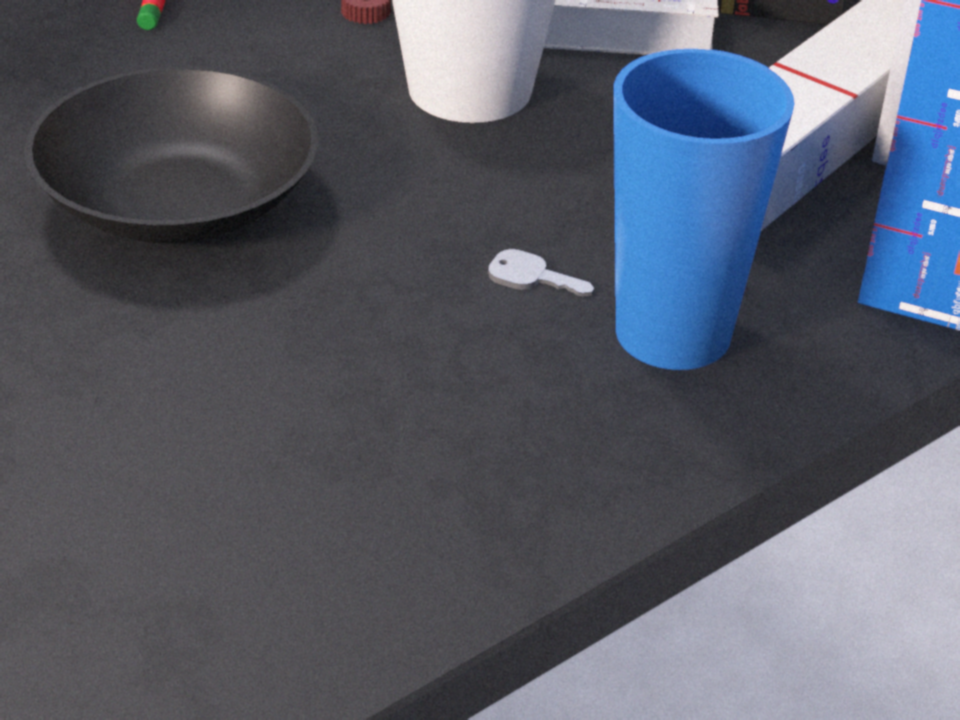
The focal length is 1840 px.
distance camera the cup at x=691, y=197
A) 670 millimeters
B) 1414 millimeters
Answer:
A
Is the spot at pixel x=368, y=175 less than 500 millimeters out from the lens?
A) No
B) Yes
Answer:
A
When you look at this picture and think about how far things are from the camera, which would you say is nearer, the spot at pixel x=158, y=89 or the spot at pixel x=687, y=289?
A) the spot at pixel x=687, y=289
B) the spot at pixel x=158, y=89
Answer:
A
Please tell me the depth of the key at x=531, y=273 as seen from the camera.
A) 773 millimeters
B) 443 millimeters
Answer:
A
